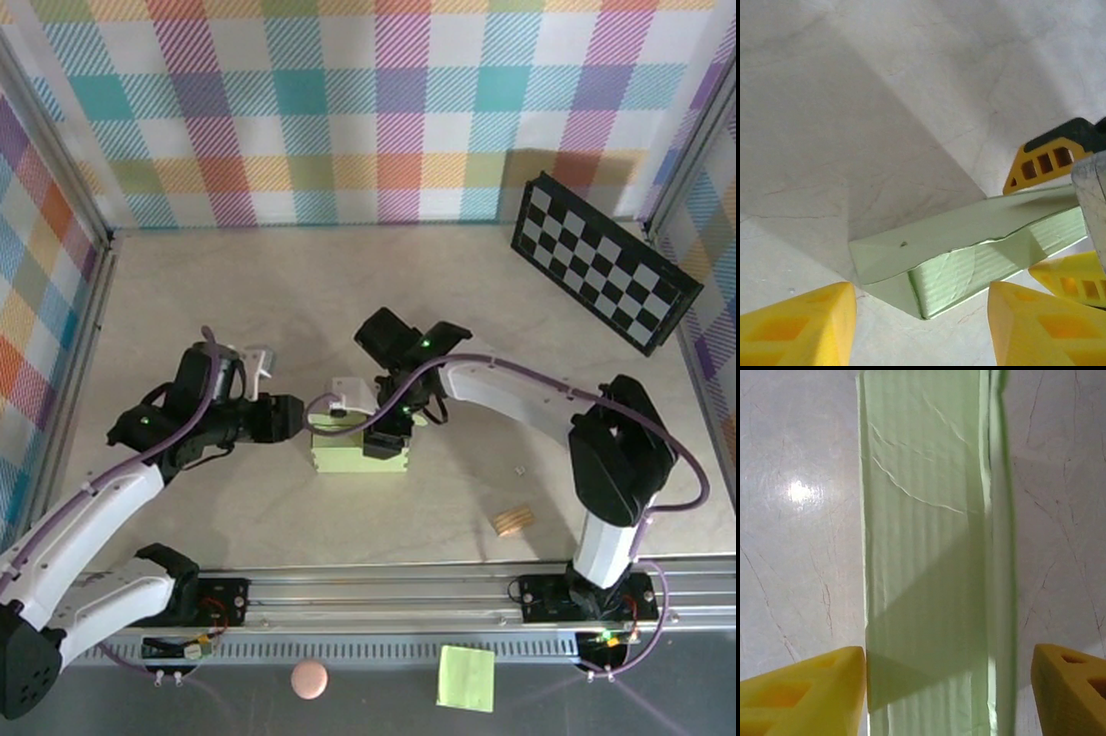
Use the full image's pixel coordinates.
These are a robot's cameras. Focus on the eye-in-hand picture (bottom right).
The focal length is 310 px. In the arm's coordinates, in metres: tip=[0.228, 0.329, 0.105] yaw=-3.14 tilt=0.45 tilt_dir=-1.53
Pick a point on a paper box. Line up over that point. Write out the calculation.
Paper box: pixel (931, 553)
Spot straight below the gripper: (948, 663)
Gap right in the image ≈ -0.004 m
Gap up in the image ≈ 0.033 m
Image right, in the arm's axes = (cos(yaw), sin(yaw)) = (cos(-3.14), sin(-3.14)) = (-1.000, -0.002)
Image up, in the arm's axes = (-sin(yaw), cos(yaw)) = (0.002, -1.000)
Move = gap right · image right + gap up · image up = -0.004 · (-1.000, -0.002) + 0.033 · (0.002, -1.000) = (0.004, -0.033) m
Goal = tip + move = (0.228, 0.329) + (0.004, -0.033) = (0.232, 0.296) m
Length of the move = √(0.004² + (-0.033)²) = 0.033 m
Lined up already (within 0.02 m)? 0.033 ≥ 0.02, so no
